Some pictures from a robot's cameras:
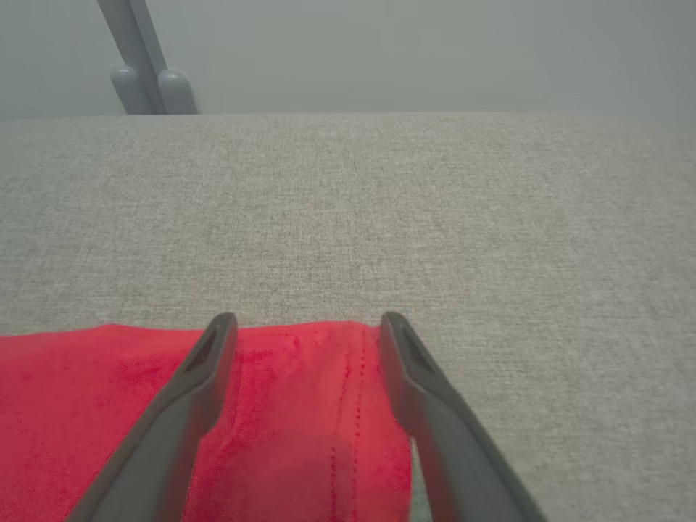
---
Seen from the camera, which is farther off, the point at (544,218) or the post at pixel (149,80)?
the post at pixel (149,80)
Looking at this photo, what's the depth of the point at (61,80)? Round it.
17 inches
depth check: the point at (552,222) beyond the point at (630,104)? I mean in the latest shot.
no
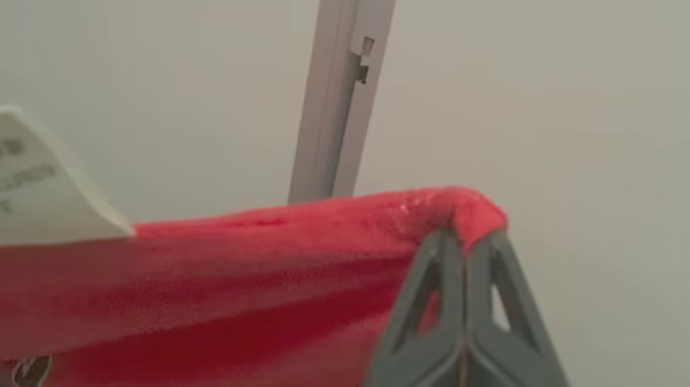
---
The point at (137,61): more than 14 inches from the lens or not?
yes
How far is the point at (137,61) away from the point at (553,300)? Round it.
15 inches
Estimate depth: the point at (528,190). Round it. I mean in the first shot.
7 inches
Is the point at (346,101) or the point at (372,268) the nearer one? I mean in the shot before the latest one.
the point at (372,268)
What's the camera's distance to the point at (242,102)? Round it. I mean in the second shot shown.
22 inches
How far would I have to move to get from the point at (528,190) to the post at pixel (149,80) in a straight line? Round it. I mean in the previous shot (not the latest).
19 inches
